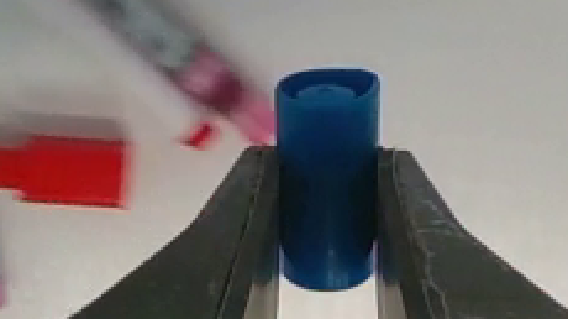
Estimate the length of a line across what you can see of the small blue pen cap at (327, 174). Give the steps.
True size ≈ 3.2 cm
Endpoints: (327, 70), (327, 290)
Size in the image = 290 - 70 = 220 px
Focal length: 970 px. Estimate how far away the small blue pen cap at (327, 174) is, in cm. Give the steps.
Distance from the camera = focal length * true size / size in the image = 970 * 3.2 / 220 = 14.1 cm
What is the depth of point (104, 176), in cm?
21.0
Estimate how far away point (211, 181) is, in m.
0.22
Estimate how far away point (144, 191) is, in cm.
22.2
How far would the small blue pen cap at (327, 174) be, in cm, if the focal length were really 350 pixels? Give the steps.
Distance from the camera = focal length * true size / size in the image = 350 * 3.2 / 220 = 5.1 cm
